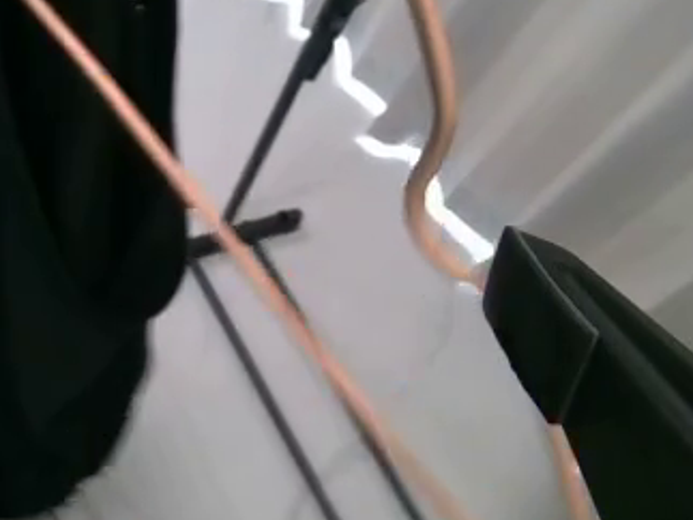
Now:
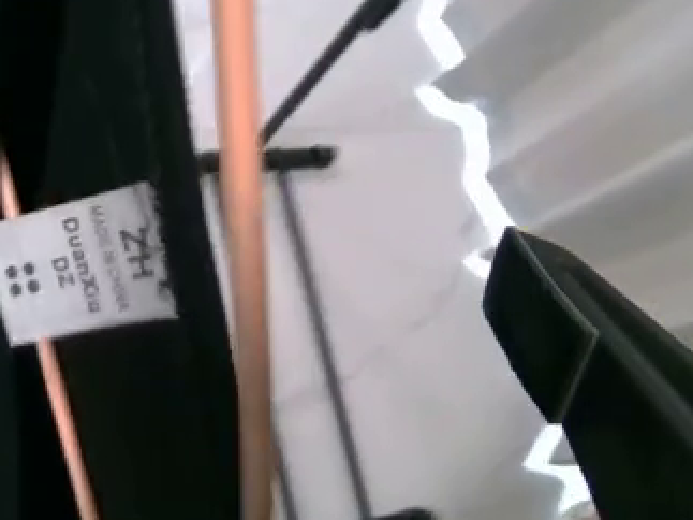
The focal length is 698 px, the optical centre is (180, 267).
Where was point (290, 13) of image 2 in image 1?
[219, 99]
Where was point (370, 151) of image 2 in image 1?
[329, 208]
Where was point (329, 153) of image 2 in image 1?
[294, 215]
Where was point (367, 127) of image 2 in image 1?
[321, 184]
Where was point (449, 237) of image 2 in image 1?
[431, 267]
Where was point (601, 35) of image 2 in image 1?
[511, 46]
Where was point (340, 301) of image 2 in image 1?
[348, 355]
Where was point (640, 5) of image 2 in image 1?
[537, 10]
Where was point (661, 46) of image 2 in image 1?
[569, 39]
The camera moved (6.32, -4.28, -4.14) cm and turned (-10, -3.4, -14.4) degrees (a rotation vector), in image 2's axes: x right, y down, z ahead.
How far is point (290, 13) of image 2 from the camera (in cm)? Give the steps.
Match in image 1: (219, 99)
Lens distortion: small
Without the rotation = (219, 99) rotated by (10, 3.4, 14.4) degrees = (323, -16)
Disparity in x = 323 - 290 = 33 px
Pixels from centre = 323 - 180 = 143 px
Depth = (focal length · move right - pixels from centre · move ahead) / disparity = (698 · 6.32 - 143 · (-4.14)) / 33 = (4411.36 - (-592.02)) / 33 = 5003.38 / 33 = 151.6 cm
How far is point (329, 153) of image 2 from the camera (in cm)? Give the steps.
Match in image 1: (294, 215)
Lens distortion: small
Without the rotation = (294, 215) rotated by (10, 3.4, 14.4) degrees = (365, 126)
Disparity in x = 365 - 329 = 36 px
Pixels from centre = 365 - 180 = 185 px
Depth = (focal length · move right - pixels from centre · move ahead) / disparity = (698 · 6.32 - 185 · (-4.14)) / 36 = (4411.36 - (-765.9)) / 36 = 5177.26 / 36 = 143.8 cm
